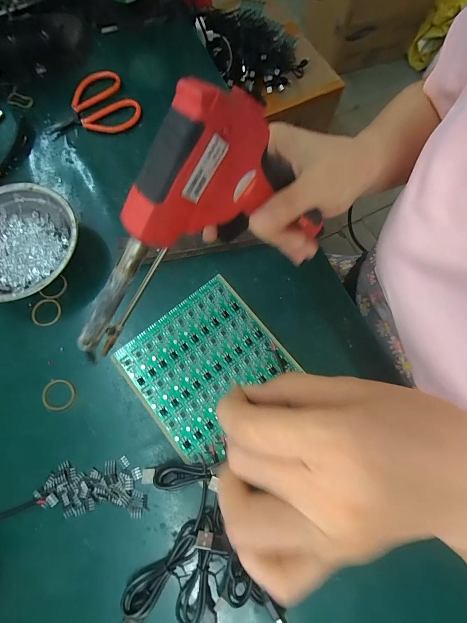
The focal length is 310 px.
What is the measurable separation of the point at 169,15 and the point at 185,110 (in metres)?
0.423

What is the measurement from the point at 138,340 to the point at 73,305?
8.4 cm

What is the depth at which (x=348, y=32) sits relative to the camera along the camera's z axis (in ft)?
3.992

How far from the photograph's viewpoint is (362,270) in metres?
0.371

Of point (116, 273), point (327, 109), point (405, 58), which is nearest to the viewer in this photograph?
point (116, 273)

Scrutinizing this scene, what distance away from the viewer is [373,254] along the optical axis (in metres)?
0.368

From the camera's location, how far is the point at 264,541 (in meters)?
0.122

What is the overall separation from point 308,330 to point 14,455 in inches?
12.07

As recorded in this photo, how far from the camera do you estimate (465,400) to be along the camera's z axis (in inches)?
8.19

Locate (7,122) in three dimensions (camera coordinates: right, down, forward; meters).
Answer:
(-0.282, -0.236, 0.383)

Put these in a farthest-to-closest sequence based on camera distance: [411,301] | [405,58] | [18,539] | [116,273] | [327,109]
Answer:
[405,58], [327,109], [18,539], [411,301], [116,273]

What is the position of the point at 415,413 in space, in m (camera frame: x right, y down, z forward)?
(0.078, 0.044, 0.131)

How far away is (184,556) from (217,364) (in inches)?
6.39

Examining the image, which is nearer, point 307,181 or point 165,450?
point 307,181

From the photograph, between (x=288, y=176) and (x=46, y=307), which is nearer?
(x=288, y=176)

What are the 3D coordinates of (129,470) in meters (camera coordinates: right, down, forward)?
(-0.096, 0.147, 0.283)

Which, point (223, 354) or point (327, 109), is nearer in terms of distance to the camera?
point (223, 354)

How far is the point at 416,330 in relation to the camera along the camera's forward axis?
233 mm

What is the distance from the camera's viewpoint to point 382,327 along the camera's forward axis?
0.325m

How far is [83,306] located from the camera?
1.079 feet

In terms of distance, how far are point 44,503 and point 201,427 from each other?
0.496 feet

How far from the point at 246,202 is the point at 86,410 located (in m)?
0.250

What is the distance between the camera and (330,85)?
0.783 metres
